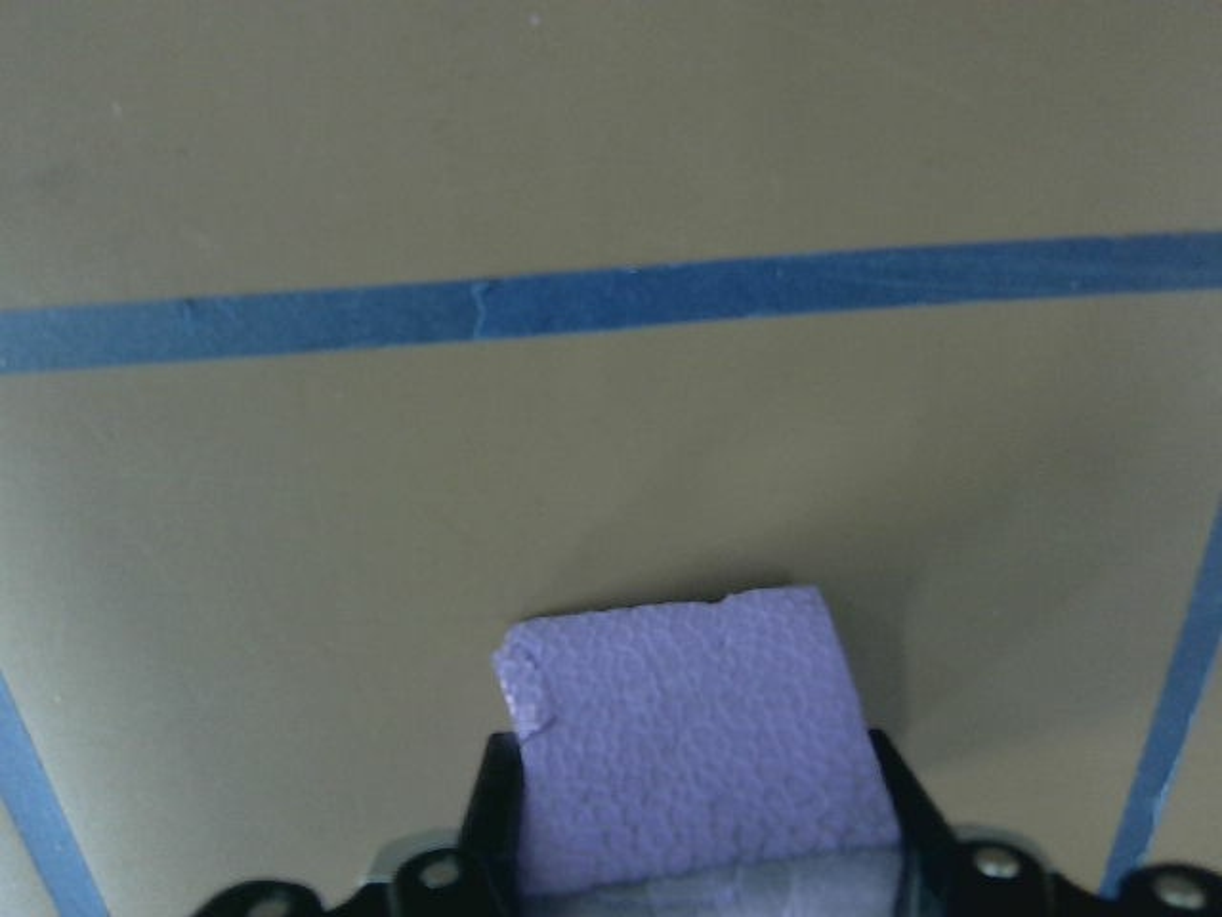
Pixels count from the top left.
What's the grasp width for the purple block located at (694, 736), in mm? Roughly is fine. Format: JSON Answer: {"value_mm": 53}
